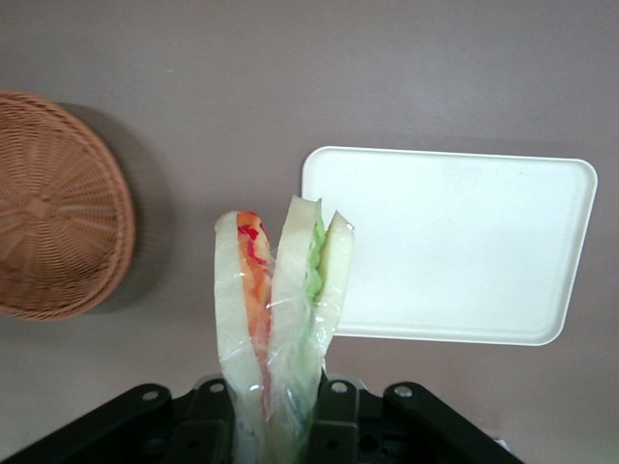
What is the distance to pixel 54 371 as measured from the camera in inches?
22.99

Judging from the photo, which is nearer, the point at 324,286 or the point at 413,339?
the point at 324,286

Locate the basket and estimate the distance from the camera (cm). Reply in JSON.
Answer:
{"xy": [58, 207], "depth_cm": 50.1}

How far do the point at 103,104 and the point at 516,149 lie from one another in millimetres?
536

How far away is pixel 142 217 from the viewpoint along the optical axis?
0.517 m

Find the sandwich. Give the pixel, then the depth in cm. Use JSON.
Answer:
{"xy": [279, 320], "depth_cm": 12.9}

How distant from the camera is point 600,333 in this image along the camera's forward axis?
53.5cm

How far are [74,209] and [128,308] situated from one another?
160mm

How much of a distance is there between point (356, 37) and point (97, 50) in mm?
323

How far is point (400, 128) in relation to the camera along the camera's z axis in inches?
18.79

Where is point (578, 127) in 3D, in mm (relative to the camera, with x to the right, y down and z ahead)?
(335, -138, 469)

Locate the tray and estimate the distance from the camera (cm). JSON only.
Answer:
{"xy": [450, 246], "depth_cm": 51.0}

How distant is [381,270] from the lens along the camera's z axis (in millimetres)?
520

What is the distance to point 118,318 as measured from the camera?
0.557m

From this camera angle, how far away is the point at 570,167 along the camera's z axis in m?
0.479

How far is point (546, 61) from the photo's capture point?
17.77 inches

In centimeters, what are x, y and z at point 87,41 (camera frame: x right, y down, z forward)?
(-27.9, -24.4, 46.3)

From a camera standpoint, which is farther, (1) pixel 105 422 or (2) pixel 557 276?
(2) pixel 557 276

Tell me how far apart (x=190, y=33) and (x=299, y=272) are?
0.436 metres

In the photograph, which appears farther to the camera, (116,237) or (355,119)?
(116,237)
